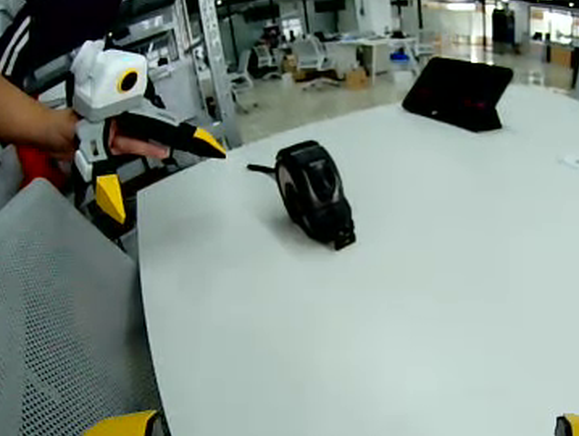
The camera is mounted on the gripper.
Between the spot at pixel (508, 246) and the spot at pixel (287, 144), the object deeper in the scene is the spot at pixel (287, 144).
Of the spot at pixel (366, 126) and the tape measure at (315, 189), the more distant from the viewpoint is the spot at pixel (366, 126).
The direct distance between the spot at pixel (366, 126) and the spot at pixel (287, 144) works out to 15.1 centimeters.
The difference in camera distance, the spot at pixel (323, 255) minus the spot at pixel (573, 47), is -329.0 centimeters.
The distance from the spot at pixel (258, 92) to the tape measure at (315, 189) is 498.8 centimeters.
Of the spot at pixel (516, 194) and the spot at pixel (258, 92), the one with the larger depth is the spot at pixel (258, 92).
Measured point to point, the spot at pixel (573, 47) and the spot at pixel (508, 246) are 613.5 centimeters apart.
